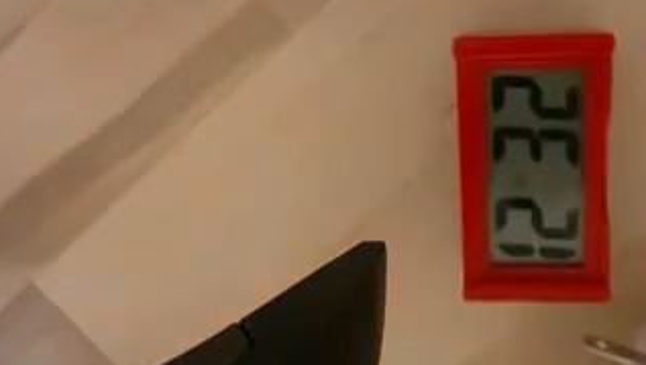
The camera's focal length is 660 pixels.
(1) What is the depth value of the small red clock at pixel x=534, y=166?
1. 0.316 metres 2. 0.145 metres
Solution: 2
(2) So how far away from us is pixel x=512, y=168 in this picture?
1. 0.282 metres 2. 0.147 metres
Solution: 2
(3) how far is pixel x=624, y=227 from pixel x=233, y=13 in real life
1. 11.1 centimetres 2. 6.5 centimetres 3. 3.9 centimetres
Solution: 1
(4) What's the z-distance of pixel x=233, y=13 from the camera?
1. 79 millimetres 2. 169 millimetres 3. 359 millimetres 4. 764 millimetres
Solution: 2
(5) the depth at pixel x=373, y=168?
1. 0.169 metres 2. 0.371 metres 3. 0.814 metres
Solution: 1
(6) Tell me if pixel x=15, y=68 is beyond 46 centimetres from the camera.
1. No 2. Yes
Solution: 1
